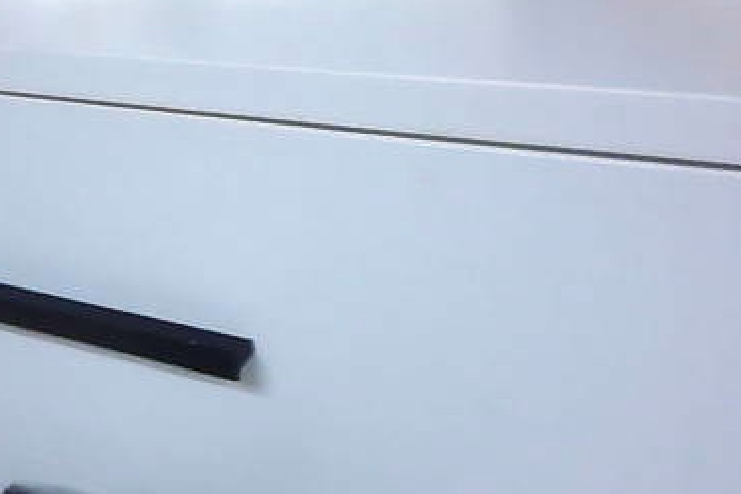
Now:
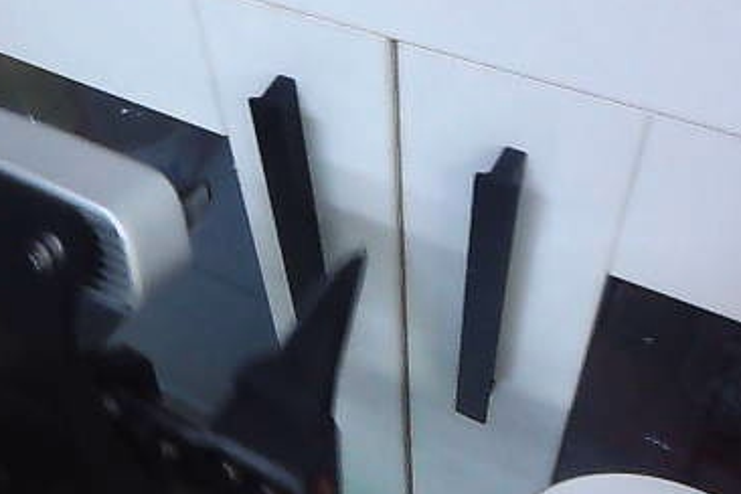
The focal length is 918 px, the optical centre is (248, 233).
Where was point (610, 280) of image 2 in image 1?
out of view
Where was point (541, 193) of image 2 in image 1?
out of view
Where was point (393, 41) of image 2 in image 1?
out of view
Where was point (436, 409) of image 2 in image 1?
out of view
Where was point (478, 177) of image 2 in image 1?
out of view
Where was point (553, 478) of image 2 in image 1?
out of view
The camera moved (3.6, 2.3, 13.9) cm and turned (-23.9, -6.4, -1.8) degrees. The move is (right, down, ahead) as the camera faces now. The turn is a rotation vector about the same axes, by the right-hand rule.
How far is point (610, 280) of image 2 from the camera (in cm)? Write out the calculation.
Same point in image 1: out of view, so can't triangulate
Depth by eye: about 28.0 cm
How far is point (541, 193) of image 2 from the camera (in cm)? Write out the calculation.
Same point in image 1: out of view, so can't triangulate
Depth by eye: about 26.7 cm
